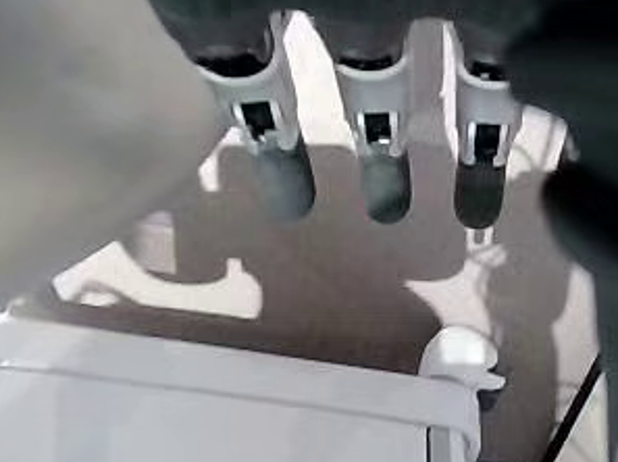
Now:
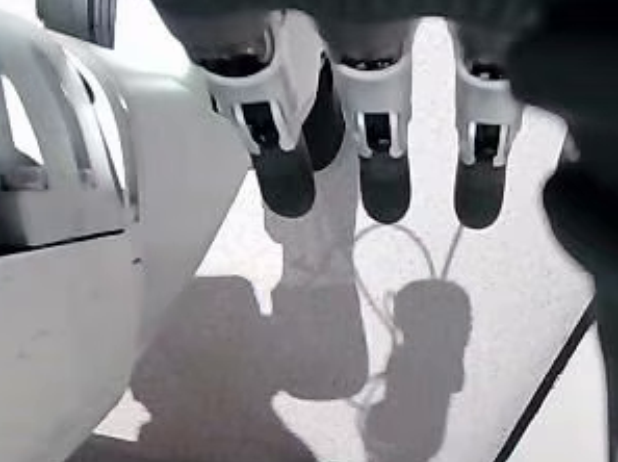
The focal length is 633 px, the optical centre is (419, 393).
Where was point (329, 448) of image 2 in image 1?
[451, 309]
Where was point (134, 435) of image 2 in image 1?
[262, 313]
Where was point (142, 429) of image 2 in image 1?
[268, 306]
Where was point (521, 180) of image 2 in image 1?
out of view
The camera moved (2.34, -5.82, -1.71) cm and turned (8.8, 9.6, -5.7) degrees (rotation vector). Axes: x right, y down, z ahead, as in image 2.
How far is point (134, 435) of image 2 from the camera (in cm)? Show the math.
Match in image 1: (262, 313)
Lens distortion: small
With the camera's turn undone = (262, 313) rotated by (-8.8, -9.6, 5.7) degrees = (150, 388)
Shift in y = 388 − 435 = -47 px
Pixels from centre = 388 − 393 = -5 px
Depth = (focal length × move down − pixels from centre × move ahead) ÷ shift = (633 × (-5.82) − (-5) × (-1.71)) ÷ (-47) = (-3684.06 − 8.55) ÷ (-47) = -3692.61 ÷ (-47) = 78.6 cm
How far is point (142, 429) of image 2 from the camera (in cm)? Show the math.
Match in image 1: (268, 306)
Lens distortion: small
With the camera's turn undone = (268, 306) rotated by (-8.8, -9.6, 5.7) degrees = (158, 381)
Shift in y = 381 − 429 = -48 px
Pixels from centre = 381 − 393 = -12 px
Depth = (focal length × move down − pixels from centre × move ahead) ÷ shift = (633 × (-5.82) − (-12) × (-1.71)) ÷ (-48) = (-3684.06 − 20.52) ÷ (-48) = -3704.58 ÷ (-48) = 77.2 cm
